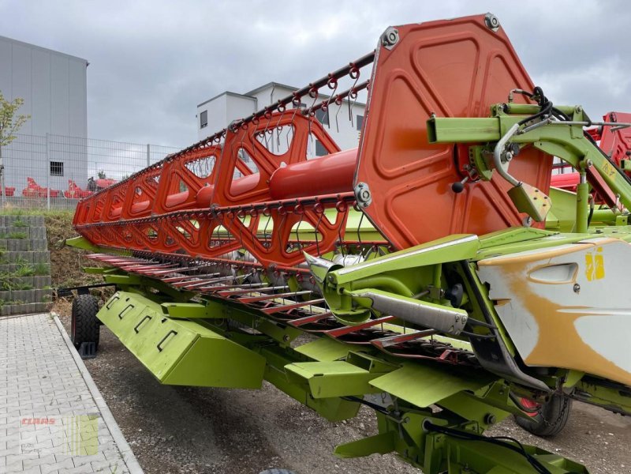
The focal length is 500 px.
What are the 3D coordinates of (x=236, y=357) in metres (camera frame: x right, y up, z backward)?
(-0.57, -0.87, -3.64)

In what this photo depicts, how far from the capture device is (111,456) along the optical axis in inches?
135

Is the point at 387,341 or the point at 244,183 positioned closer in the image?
the point at 387,341

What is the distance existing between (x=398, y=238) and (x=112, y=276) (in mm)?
5621

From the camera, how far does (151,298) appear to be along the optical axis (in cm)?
629

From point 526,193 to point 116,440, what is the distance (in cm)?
322

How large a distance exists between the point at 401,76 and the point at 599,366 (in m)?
1.42

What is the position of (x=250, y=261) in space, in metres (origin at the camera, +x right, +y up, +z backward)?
(-0.56, -0.21, -4.34)

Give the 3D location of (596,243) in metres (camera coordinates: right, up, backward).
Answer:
(1.07, -0.03, -1.91)

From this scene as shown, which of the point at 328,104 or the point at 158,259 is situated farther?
the point at 158,259

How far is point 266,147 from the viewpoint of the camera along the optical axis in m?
4.14

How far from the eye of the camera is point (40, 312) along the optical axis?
9.34m

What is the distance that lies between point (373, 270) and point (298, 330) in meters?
2.12

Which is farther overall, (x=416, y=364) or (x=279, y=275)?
(x=279, y=275)

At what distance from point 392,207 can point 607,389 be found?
1.20m

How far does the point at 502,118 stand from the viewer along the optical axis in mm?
2291

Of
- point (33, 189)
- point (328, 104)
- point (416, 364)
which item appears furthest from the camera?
point (33, 189)

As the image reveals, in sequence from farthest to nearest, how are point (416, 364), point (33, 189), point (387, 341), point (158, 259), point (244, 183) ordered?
point (33, 189), point (158, 259), point (244, 183), point (416, 364), point (387, 341)

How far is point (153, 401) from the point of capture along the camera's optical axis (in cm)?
509

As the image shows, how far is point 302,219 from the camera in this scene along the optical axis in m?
3.17

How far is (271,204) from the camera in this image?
9.61 ft

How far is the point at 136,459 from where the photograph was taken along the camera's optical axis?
3.72 meters

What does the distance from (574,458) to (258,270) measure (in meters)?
2.96
